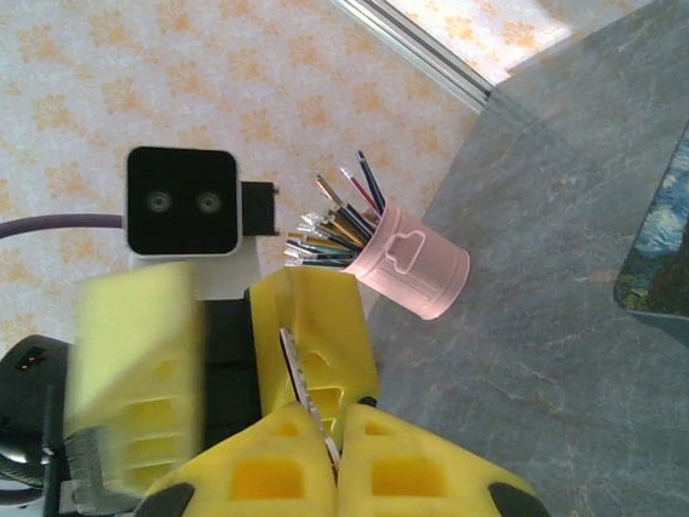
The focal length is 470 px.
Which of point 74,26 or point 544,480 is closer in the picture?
point 544,480

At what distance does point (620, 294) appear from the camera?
0.222 meters

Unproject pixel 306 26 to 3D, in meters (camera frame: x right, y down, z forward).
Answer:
(-0.059, -0.365, 0.735)

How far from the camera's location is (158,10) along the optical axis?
67.6 centimetres

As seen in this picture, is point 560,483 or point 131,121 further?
point 131,121

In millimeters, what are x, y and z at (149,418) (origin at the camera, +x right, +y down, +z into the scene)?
(-41, 33, 98)

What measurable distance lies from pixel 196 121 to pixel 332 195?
29.6cm

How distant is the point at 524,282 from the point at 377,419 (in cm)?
36.4

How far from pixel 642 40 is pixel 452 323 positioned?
33.0 centimetres

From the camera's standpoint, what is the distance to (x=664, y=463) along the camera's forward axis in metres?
0.240

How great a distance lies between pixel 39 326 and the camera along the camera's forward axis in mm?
651

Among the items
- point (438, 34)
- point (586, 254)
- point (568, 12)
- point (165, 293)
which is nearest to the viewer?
point (165, 293)

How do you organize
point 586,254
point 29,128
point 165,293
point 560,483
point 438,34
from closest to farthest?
point 165,293 < point 560,483 < point 586,254 < point 29,128 < point 438,34

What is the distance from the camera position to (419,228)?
0.492 m

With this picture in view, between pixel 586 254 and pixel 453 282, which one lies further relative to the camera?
pixel 453 282

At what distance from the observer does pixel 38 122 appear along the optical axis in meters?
0.641

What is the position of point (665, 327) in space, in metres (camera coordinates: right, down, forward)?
(0.141, 0.030, 0.208)

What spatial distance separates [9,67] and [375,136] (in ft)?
1.741

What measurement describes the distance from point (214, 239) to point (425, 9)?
2.201ft

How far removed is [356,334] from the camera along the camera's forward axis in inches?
4.31

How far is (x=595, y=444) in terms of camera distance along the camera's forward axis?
27.8 cm

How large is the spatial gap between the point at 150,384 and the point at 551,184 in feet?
1.477

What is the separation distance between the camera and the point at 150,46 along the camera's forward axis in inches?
26.57
